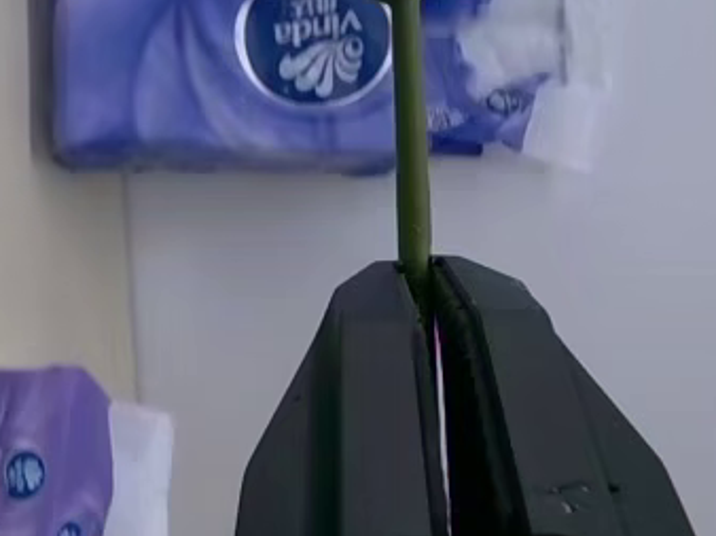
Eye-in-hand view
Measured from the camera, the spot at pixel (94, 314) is 64.7 cm away.
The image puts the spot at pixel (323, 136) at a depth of 59.4 cm.
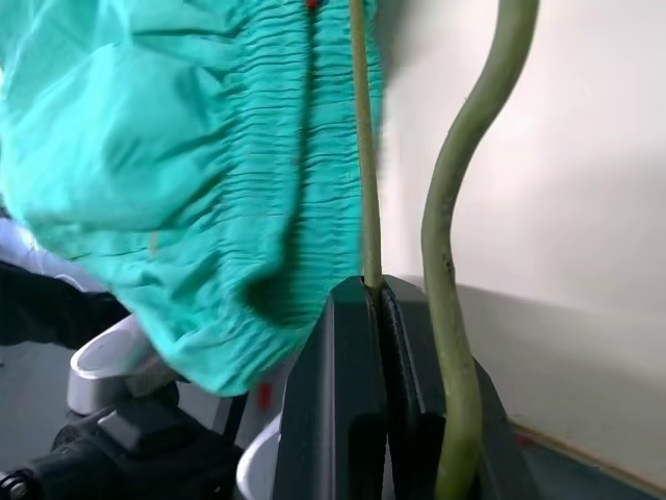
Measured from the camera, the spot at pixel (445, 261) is 5.8 cm away.
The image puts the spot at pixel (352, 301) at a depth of 7.5 cm.
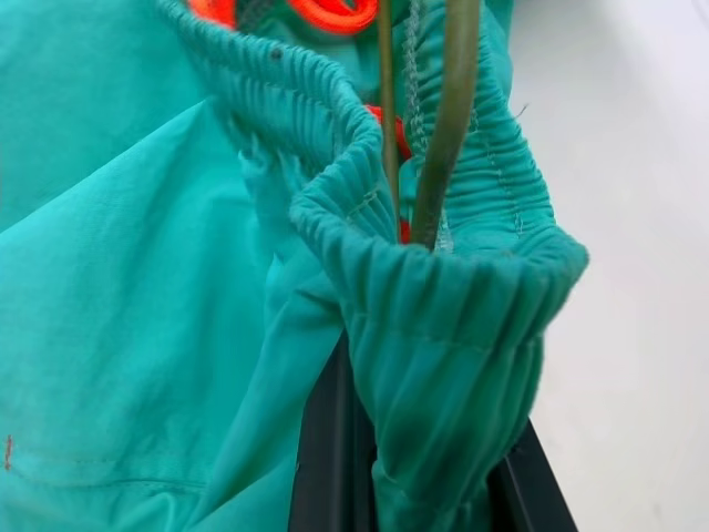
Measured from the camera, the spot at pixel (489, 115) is 10.1 cm away.
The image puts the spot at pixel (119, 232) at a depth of 9.6 cm.
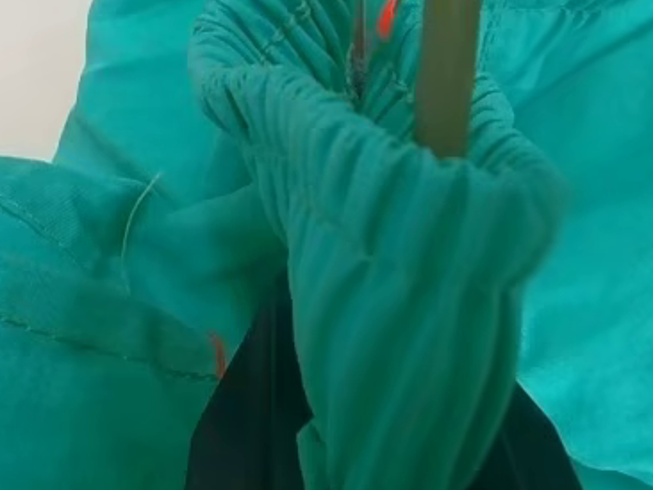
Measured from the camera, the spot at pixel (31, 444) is 8.5 cm away.
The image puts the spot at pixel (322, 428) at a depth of 6.3 cm.
